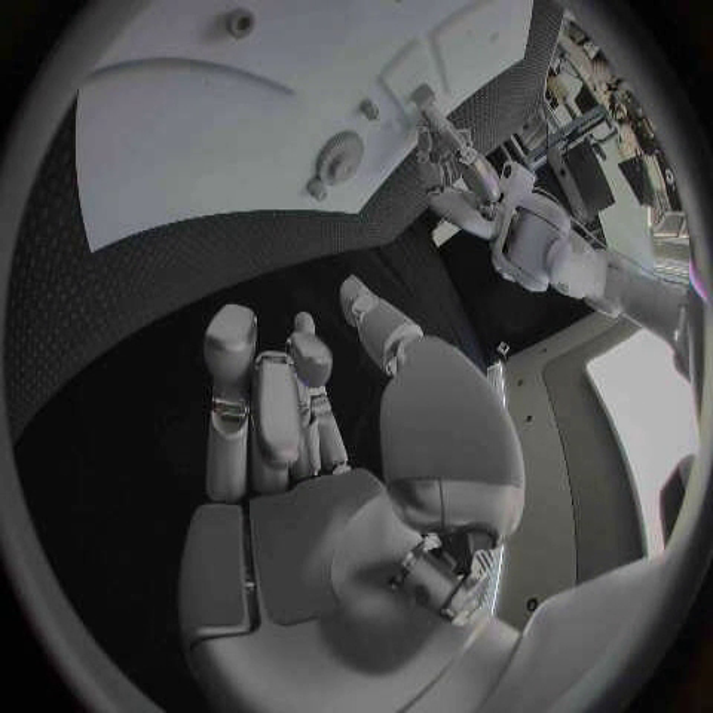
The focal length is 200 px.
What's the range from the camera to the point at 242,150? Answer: Depth: 11.3 centimeters.
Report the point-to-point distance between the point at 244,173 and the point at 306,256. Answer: Straight line: 24.7 centimeters.
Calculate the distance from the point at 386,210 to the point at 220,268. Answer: It comes to 40.0 centimeters.
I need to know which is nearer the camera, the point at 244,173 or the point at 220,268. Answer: The closer one is the point at 244,173.
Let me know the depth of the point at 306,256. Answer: I'd say 37.8 centimeters.
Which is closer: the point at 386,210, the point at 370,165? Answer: That would be the point at 370,165.
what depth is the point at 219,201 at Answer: 13.7 centimeters or so.
